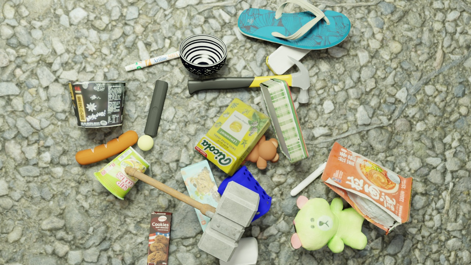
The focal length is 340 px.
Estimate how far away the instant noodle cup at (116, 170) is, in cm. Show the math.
Edges: (139, 154), (106, 189)
Real size: about 12.1 cm
Size in pixels = sqrt((139 - 106)^2 + (189 - 154)^2) = 48 px
Depth = focal length * real size / size in pixels = 340 * 12.1 / 48 = 85.7 cm
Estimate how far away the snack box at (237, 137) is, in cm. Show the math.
Edges: (253, 108), (211, 162)
Real size: about 17.6 cm
Size in pixels = sqrt((253 - 211)^2 + (162 - 108)^2) = 68 px
Depth = focal length * real size / size in pixels = 340 * 17.6 / 68 = 88.0 cm
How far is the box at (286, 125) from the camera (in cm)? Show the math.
Edges: (272, 78), (296, 162)
Real size: about 21.8 cm
Size in pixels = sqrt((296 - 272)^2 + (162 - 78)^2) = 87 px
Depth = focal length * real size / size in pixels = 340 * 21.8 / 87 = 85.2 cm
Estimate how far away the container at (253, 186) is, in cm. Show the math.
Edges: (229, 176), (261, 216)
Real size: about 13.1 cm
Size in pixels = sqrt((261 - 229)^2 + (216 - 176)^2) = 51 px
Depth = focal length * real size / size in pixels = 340 * 13.1 / 51 = 87.3 cm
